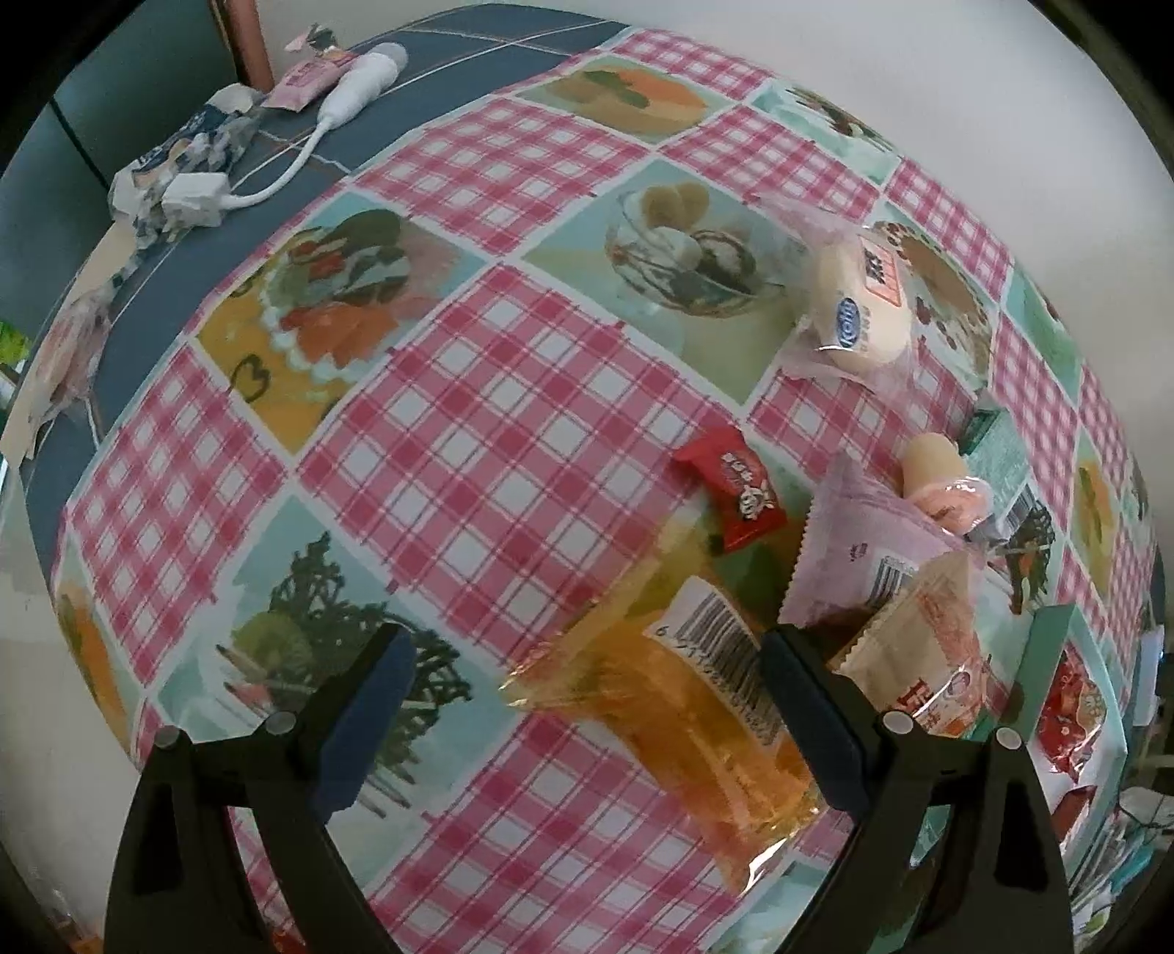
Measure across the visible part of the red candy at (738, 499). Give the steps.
Real span ≈ 4.2 cm
Opposite edges: (702, 433), (760, 537)
Span in pixels = √((760 - 702)² + (537 - 433)²) = 119 px
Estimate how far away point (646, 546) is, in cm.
15.1
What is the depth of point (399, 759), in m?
0.127
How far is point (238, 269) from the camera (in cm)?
16.5
